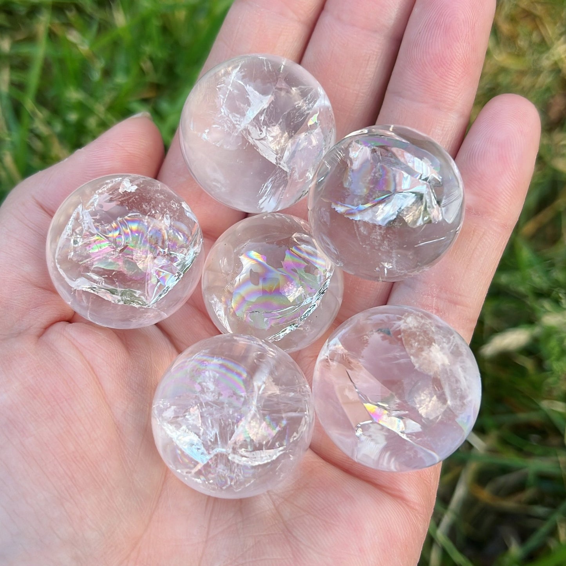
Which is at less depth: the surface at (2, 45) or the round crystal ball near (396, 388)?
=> round crystal ball near (396, 388)
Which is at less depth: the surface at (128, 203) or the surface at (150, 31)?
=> surface at (128, 203)
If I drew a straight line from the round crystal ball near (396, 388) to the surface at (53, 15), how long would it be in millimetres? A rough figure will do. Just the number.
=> 154
